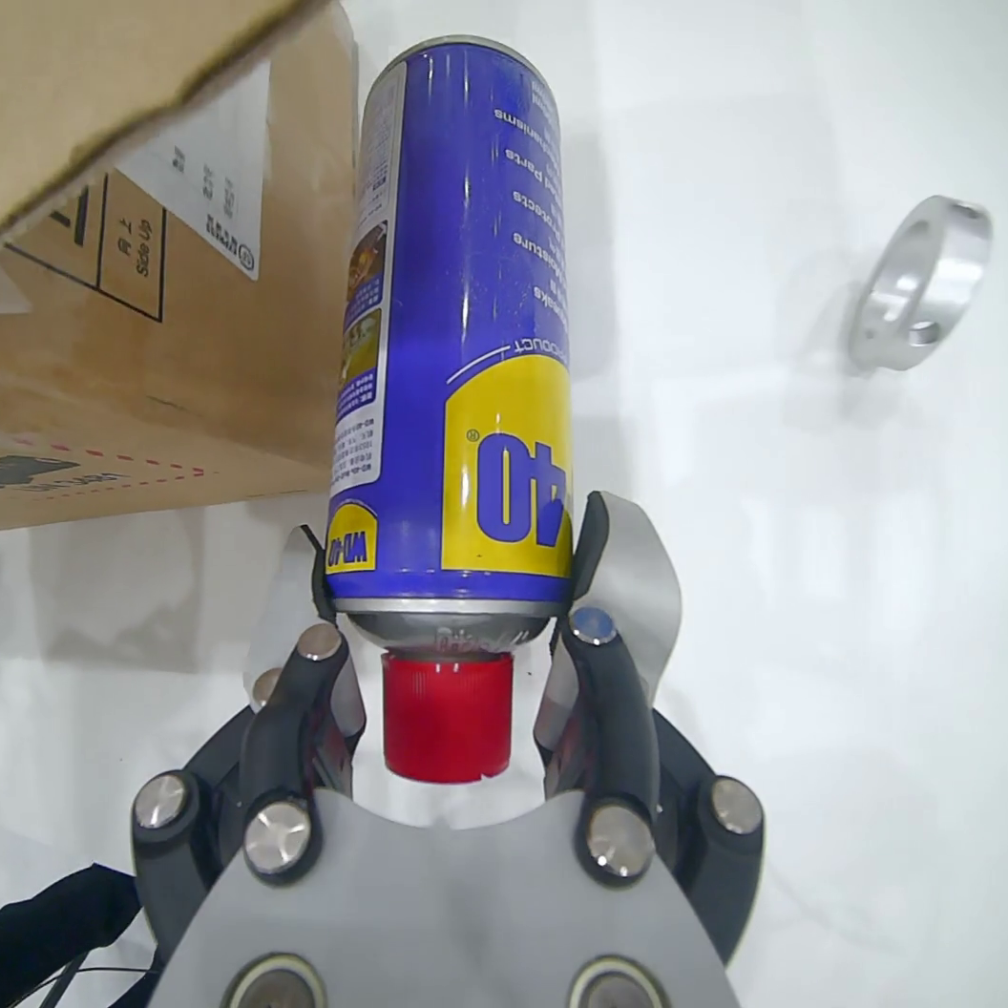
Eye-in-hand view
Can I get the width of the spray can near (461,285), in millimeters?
54 millimeters.
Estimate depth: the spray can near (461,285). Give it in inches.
4.0 inches.
